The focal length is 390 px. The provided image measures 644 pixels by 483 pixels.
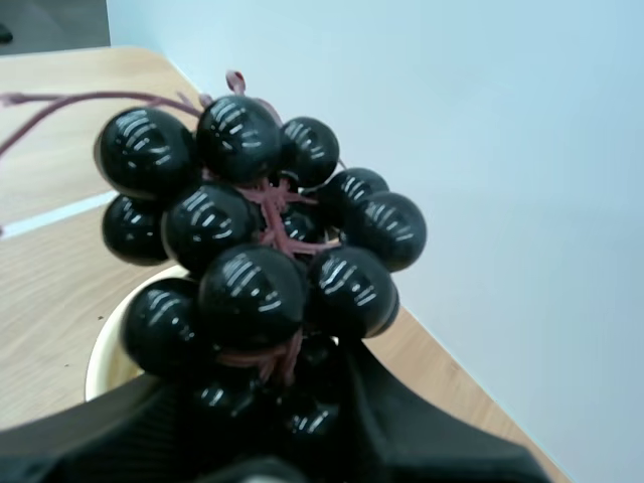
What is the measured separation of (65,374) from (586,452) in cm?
42.6

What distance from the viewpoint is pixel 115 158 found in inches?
3.47

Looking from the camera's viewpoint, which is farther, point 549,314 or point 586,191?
point 549,314

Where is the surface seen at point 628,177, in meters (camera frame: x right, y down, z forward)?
(0.184, -0.041, 0.234)

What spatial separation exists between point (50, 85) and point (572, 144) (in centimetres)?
50.2

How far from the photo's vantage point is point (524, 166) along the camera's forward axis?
0.891ft

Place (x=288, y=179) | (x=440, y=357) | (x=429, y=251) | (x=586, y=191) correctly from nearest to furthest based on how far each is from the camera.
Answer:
(x=288, y=179) < (x=586, y=191) < (x=429, y=251) < (x=440, y=357)

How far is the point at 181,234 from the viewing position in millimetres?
89

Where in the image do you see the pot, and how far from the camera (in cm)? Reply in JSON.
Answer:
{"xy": [101, 352], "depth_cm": 22.1}

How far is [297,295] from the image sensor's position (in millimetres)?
87

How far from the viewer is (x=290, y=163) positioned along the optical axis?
4.48 inches

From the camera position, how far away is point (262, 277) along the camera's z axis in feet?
0.272

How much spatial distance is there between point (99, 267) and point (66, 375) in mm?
91

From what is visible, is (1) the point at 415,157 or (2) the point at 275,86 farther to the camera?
(2) the point at 275,86

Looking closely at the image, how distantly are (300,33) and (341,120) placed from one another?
86 millimetres

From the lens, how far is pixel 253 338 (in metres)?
0.083

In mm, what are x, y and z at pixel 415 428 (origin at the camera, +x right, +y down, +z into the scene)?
(14, 29, 62)

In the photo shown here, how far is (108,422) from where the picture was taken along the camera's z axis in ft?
0.216
